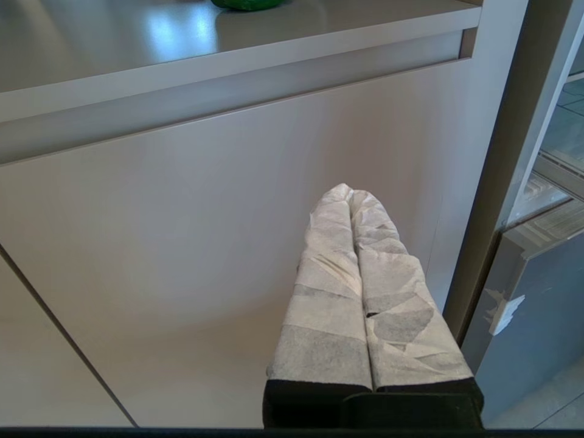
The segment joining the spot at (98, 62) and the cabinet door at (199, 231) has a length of sixteen centimetres.
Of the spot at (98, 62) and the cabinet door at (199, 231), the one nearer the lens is the spot at (98, 62).
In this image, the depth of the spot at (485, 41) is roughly forty-three centimetres.
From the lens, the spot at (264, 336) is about fifty-two centimetres away.
